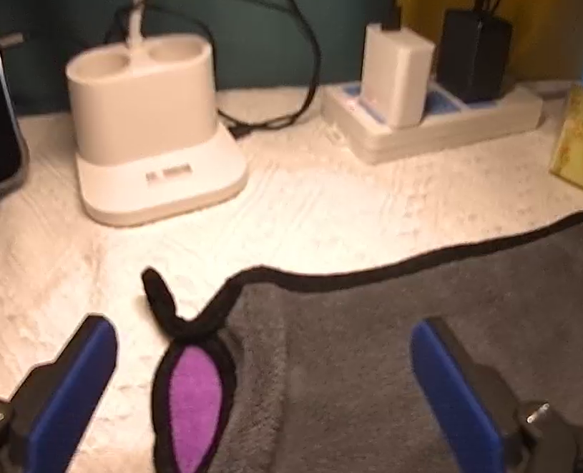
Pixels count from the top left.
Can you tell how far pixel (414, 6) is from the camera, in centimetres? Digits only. 32.2
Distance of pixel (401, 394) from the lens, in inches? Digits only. 6.4
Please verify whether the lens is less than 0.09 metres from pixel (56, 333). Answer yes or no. No
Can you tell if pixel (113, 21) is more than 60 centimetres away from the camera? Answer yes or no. No
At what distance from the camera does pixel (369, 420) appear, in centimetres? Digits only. 15.5
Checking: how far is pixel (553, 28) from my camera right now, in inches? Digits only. 12.8
